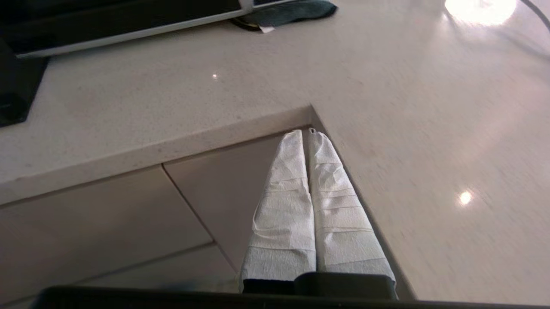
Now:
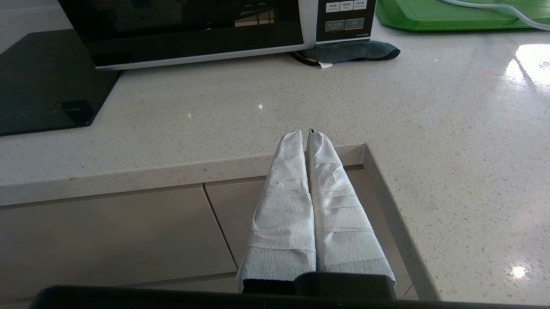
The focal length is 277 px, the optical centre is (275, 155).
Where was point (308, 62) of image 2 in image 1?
[249, 28]
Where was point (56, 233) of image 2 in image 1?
[14, 237]
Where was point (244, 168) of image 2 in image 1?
[198, 143]
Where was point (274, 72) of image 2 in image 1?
[217, 41]
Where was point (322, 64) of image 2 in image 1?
[263, 28]
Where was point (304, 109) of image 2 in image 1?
[250, 77]
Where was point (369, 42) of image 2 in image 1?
[307, 1]
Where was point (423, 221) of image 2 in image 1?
[365, 168]
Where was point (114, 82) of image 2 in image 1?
[42, 70]
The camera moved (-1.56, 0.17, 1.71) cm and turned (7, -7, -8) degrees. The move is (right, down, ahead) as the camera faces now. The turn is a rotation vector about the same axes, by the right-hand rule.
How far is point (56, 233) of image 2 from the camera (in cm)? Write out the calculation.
In image 1: (14, 237)
Lens distortion: small
Corrected for the turn = (14, 237) rotated by (-7, 7, 8) degrees = (54, 232)
Disparity in x = 54 − 56 = -2 px, too small to triangulate
Depth ≈ 40.1 cm
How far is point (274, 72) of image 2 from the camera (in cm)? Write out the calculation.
In image 1: (217, 41)
Lens distortion: small
Corrected for the turn = (217, 41) rotated by (-7, 7, 8) degrees = (266, 76)
Disparity in x = 266 − 274 = -8 px, too small to triangulate
Depth ≈ 48.5 cm
